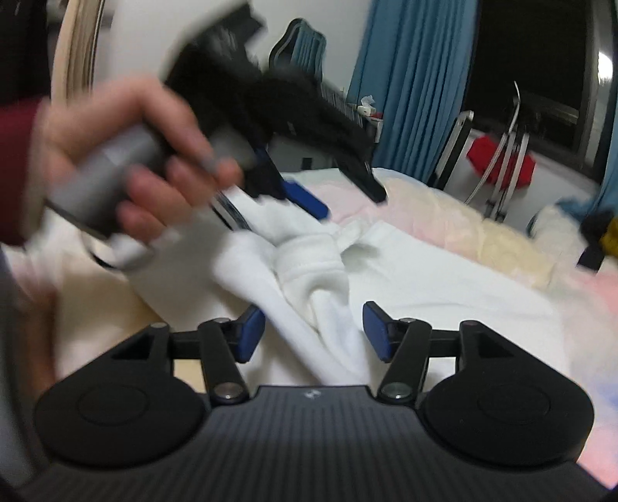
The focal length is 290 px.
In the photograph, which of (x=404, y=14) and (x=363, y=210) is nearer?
(x=363, y=210)

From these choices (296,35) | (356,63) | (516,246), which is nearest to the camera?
(516,246)

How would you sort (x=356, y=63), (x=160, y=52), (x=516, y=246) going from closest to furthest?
(x=516, y=246)
(x=160, y=52)
(x=356, y=63)

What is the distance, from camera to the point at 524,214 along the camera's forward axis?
4.126ft

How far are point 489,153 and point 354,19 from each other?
1385 millimetres

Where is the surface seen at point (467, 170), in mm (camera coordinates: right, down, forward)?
(883, -422, 1454)

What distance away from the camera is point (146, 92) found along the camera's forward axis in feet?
0.37

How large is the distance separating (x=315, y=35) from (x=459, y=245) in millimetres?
1706

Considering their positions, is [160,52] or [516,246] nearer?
[516,246]

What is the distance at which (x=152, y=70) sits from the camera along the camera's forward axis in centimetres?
107.9

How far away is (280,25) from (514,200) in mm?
1688

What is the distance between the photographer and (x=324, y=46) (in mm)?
1568

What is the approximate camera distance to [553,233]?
2.667 feet

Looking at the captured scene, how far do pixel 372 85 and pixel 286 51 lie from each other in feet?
2.29

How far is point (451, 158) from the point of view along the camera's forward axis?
3.755ft

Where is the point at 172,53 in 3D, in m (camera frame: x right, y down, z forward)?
(-0.725, -0.971, 1.090)

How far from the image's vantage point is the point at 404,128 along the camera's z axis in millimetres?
1731

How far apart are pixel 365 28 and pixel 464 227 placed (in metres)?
2.01

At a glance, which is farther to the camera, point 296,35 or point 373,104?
point 373,104

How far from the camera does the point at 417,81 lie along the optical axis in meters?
1.56

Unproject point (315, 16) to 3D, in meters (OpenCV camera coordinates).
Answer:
(0.005, -1.481, 1.432)

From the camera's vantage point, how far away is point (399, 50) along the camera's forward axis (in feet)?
5.21

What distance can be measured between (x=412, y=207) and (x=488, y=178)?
42.45 inches
